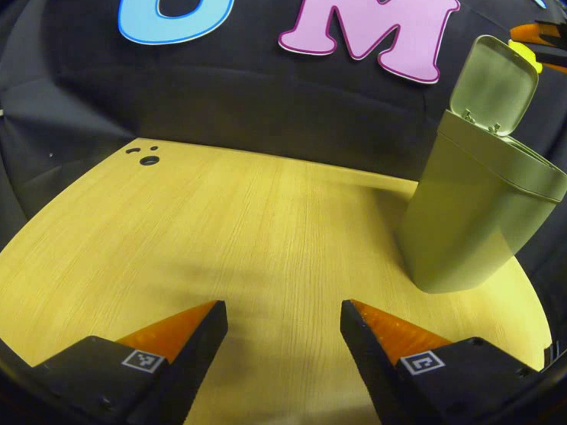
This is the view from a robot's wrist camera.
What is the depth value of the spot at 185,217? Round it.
42 cm
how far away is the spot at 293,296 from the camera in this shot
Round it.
33 cm
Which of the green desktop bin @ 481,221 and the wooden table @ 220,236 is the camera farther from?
the wooden table
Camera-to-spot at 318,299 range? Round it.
33 cm
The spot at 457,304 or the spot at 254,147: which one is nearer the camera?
the spot at 457,304
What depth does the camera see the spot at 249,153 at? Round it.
64 cm
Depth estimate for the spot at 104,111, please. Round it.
50 cm
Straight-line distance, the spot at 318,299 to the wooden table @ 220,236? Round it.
20 cm
